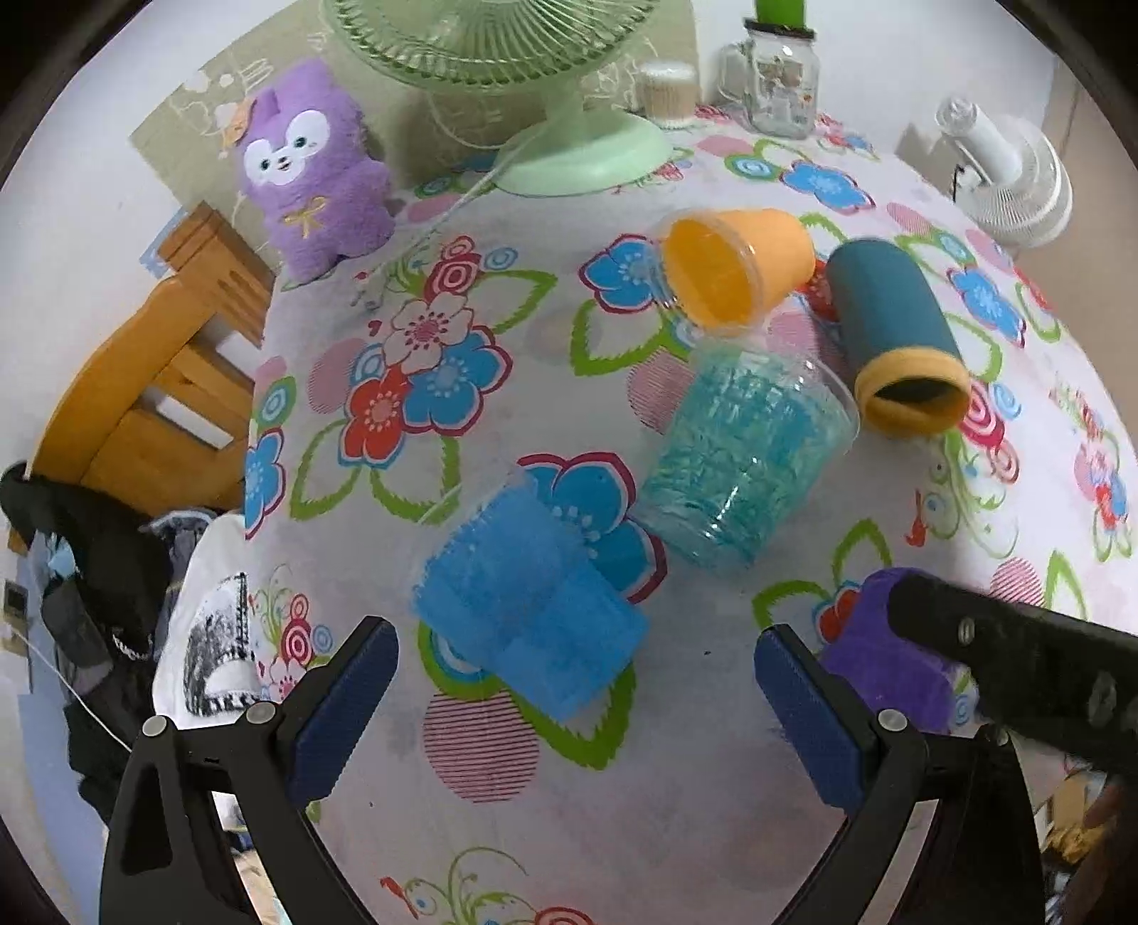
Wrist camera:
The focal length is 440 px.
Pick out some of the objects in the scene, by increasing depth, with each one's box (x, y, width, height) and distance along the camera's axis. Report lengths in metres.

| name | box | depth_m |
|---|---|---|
| clear plastic cup | [630, 337, 229, 234] | 0.136 |
| blue cloth | [414, 483, 233, 239] | 0.137 |
| teal and orange cup | [826, 238, 145, 199] | 0.177 |
| orange cup | [656, 208, 159, 123] | 0.206 |

